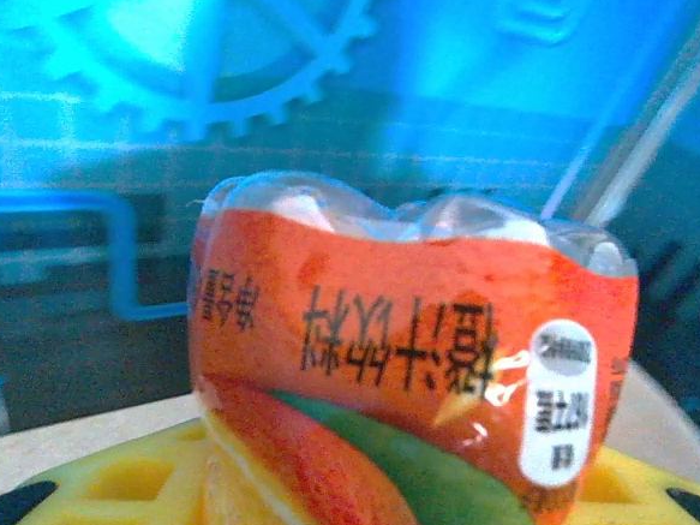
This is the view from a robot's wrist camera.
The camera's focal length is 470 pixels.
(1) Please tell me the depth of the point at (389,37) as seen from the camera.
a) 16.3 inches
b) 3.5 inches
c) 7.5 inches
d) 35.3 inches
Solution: a)
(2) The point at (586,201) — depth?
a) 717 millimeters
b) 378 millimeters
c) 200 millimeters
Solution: a)
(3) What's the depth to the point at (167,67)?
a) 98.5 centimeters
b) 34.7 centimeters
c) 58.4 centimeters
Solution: b)
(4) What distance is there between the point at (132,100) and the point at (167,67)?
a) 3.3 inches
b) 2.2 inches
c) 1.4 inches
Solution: c)
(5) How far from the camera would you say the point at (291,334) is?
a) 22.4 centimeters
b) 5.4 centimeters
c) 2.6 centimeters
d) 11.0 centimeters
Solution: b)
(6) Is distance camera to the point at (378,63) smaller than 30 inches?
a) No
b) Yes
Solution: b)
